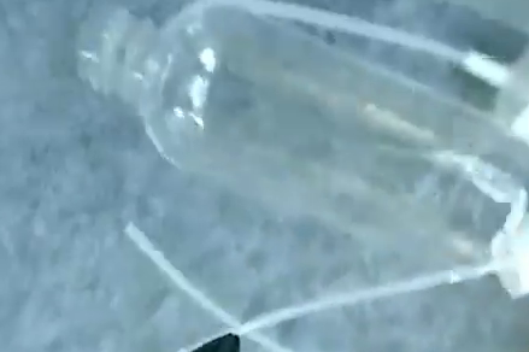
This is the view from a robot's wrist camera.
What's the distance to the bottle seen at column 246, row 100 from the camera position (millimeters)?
156 millimeters
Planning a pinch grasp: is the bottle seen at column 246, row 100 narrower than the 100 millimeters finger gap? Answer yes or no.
Yes
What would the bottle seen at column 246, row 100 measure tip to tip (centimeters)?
13.7 centimeters
